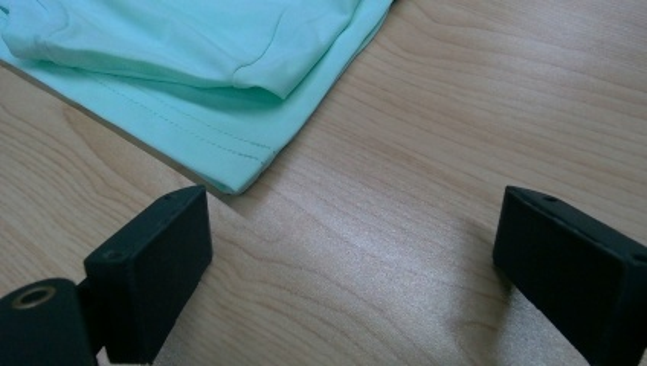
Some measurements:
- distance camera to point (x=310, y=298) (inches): 3.7
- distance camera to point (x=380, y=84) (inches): 5.3
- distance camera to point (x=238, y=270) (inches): 3.9
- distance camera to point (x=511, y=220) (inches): 3.1
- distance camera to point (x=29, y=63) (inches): 5.3
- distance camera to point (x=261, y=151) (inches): 4.5
